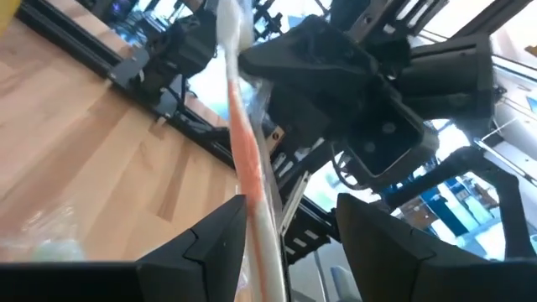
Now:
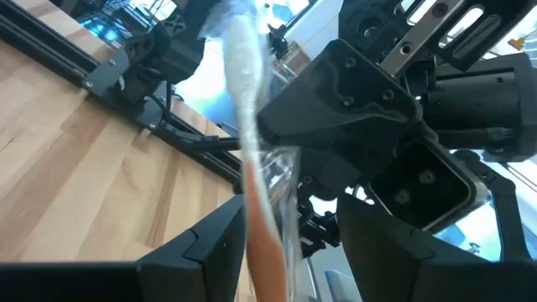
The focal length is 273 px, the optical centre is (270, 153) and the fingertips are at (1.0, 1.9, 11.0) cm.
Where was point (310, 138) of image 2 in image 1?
[284, 78]
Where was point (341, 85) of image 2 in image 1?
[315, 49]
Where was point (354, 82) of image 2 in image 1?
[324, 45]
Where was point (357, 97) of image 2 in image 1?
[327, 57]
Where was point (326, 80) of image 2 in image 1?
[302, 43]
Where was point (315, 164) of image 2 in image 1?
[292, 108]
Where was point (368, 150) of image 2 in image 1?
[335, 99]
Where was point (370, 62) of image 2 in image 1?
[338, 32]
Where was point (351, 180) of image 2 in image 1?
[323, 126]
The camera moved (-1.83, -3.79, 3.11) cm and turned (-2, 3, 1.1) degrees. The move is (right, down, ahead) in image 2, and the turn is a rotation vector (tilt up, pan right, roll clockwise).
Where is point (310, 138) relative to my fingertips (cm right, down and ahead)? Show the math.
In image 1: (284, 78)
Lens distortion: small
Corrected for the turn = (284, 78) rotated by (2, -3, -1.1) degrees = (268, 68)
Parallax in y = 68 − 138 = -70 px
Pixels from centre = 68 − 153 = -85 px
Depth = (focal length × move down − pixels from centre × move ahead) / parallax = (273 × (-3.79) − (-85) × 3.11) / (-70) = (-1034.67 − (-264.35)) / (-70) = -770.32 / (-70) = 11.0 cm
Right of the camera = (x − centre x) × depth / focal length = (310 − 270) × 11.0 / 273 = 1.6 cm
Down from the camera = (y − centre y) × depth / focal length = (138 − 153) × 11.0 / 273 = -0.6 cm
From the fingertips = (right, down, depth) − fingertips = (1.6, -0.6, 11.0) − (1.0, 1.9, 11.0) = (0.6, -2.5, 0.0) cm
Between the fingers? no
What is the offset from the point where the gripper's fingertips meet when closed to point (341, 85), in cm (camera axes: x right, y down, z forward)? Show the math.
In image 1: (315, 49)
Lens distortion: small
Corrected for the turn = (315, 49) rotated by (2, -3, -1.1) degrees = (299, 38)
Parallax in y = 38 − 85 = -47 px
Pixels from centre = 38 − 153 = -115 px
Depth = (focal length × move down − pixels from centre × move ahead) / parallax = (273 × (-3.79) − (-115) × 3.11) / (-47) = (-1034.67 − (-357.65)) / (-47) = -677.02 / (-47) = 14.4 cm
Right of the camera = (x − centre x) × depth / focal length = (341 − 270) × 14.4 / 273 = 3.7 cm
Down from the camera = (y − centre y) × depth / focal length = (85 − 153) × 14.4 / 273 = -3.6 cm
From the fingertips = (right, down, depth) − fingertips = (3.7, -3.6, 14.4) − (1.0, 1.9, 11.0) = (2.7, -5.5, 3.4) cm
Between the fingers? no
